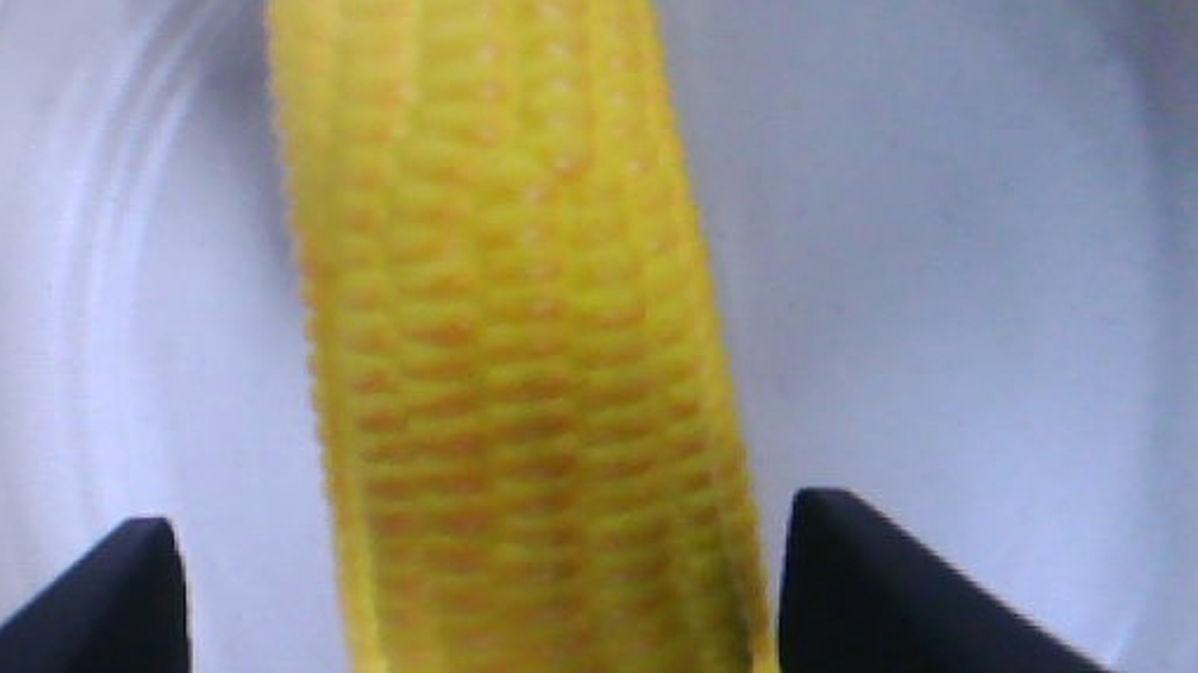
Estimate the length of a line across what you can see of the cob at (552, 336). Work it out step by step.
Physical size ≈ 4.3 cm
Edges: (313, 373), (718, 312)
Size in the image = √((718 - 313)² + (373 - 312)²) = 410 px
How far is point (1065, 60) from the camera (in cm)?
14.7
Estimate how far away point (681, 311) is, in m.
0.12
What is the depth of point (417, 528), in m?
0.12
